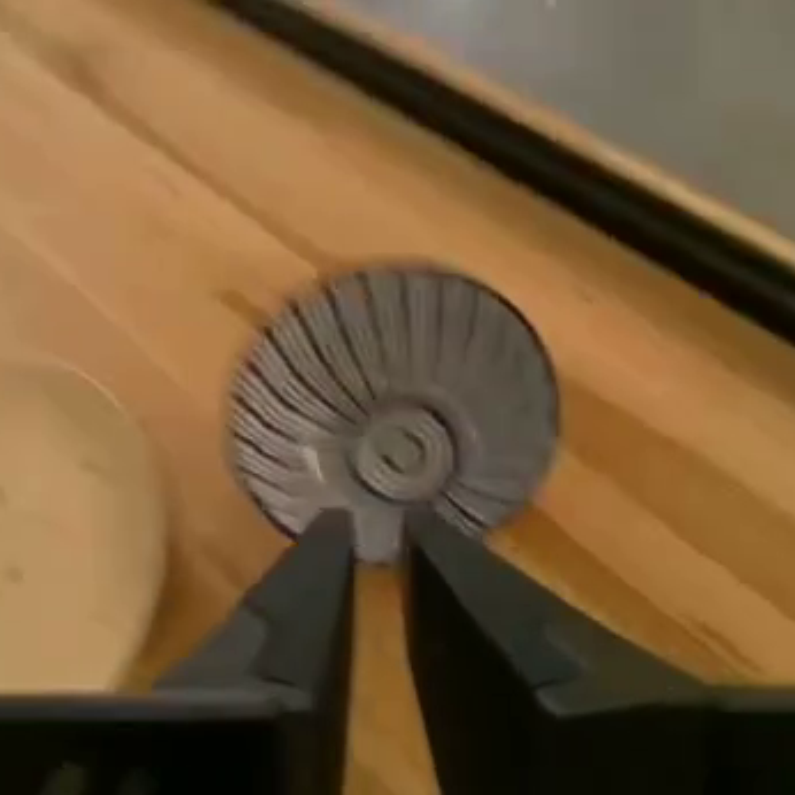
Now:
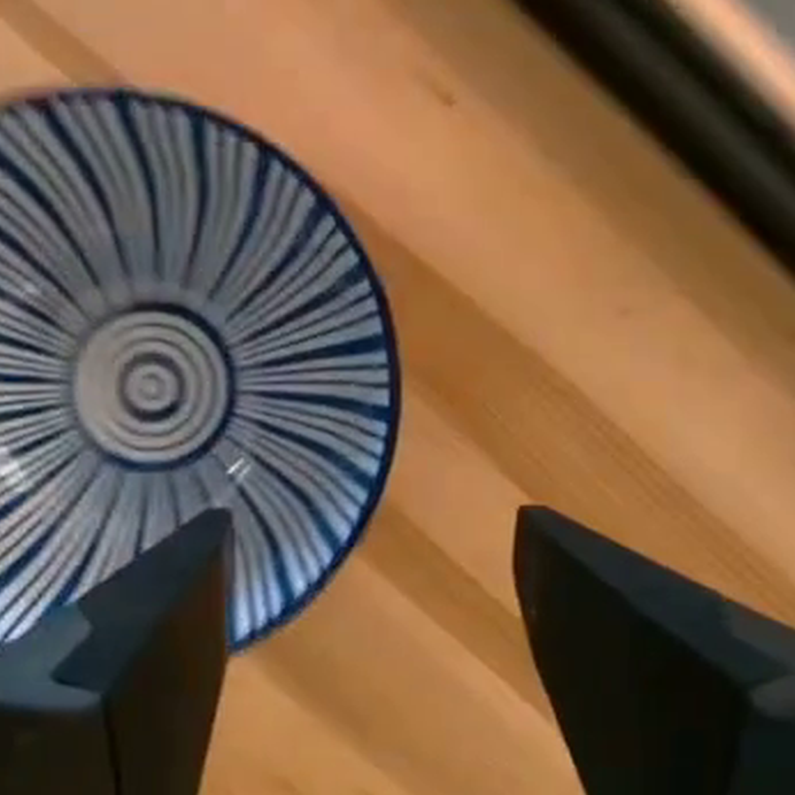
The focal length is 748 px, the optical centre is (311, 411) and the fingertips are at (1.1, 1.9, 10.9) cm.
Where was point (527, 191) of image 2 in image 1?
[650, 346]
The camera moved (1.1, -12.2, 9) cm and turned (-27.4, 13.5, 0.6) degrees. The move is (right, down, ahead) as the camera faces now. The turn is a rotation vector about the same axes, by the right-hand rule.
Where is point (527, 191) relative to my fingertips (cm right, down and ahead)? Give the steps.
Match in image 1: (650, 346)
Lens distortion: small
Corrected for the turn = (650, 346) rotated by (27.4, -13.5, -0.6) degrees = (488, -44)
Disparity in y = -44 − 191 = -235 px
Pixels from centre = -44 − 411 = -455 px
Depth = (focal length × move down − pixels from centre × move ahead) ÷ disparity = (748 × (-12.2) − (-455) × 9) ÷ (-235) = (-9125.6 − (-4095)) ÷ (-235) = -5030.6 ÷ (-235) = 21.4 cm
Right of the camera = (x − centre x) × depth ÷ focal length = (527 − 311) × 21.4 ÷ 748 = 6.2 cm
Down from the camera = (y − centre y) × depth ÷ focal length = (191 − 411) × 21.4 ÷ 748 = -6.3 cm
Offset = (right, down, depth) − fingertips = (6.2, -6.3, 21.4) − (1.1, 1.9, 10.9) = (5.1, -8.2, 10.5) cm
Would the fingertips close on that exact spot? no
